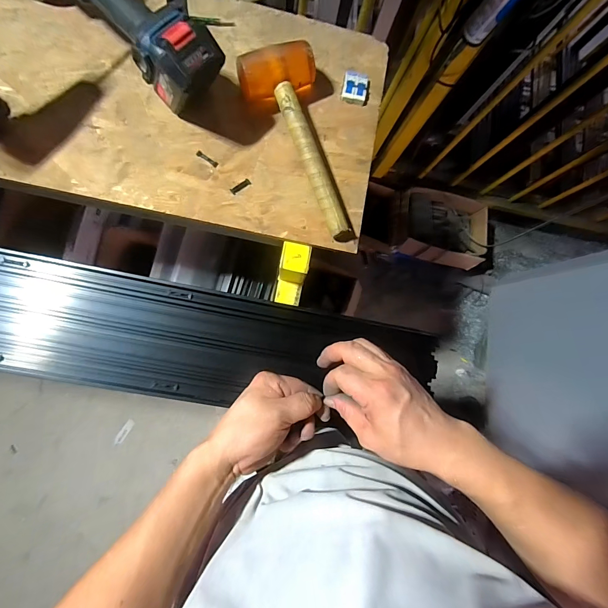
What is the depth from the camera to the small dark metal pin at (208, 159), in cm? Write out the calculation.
Opposite edges: (196, 152), (217, 166)
Real span parallel to the image plane ≈ 3.8 cm
Span in pixels = √((217 - 196)² + (166 - 152)²) = 25 px
Focal length ≈ 320 px
Distance from the camera = focal length × real span / span in pixels = 320 × 3.8 / 25 = 48.6 cm
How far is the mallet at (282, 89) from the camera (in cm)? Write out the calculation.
Opposite edges: (290, 41), (337, 242)
Real span parallel to the image plane ≈ 30.0 cm
Span in pixels = √((337 - 290)² + (242 - 41)²) = 206 px
Distance from the camera = focal length × real span / span in pixels = 320 × 30.0 / 206 = 46.6 cm
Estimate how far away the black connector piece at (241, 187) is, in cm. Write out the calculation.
Opposite edges: (231, 193), (250, 180)
Real span parallel to the image plane ≈ 3.4 cm
Span in pixels = √((250 - 231)² + (193 - 180)²) = 23 px
Distance from the camera = focal length × real span / span in pixels = 320 × 3.4 / 23 = 47.3 cm
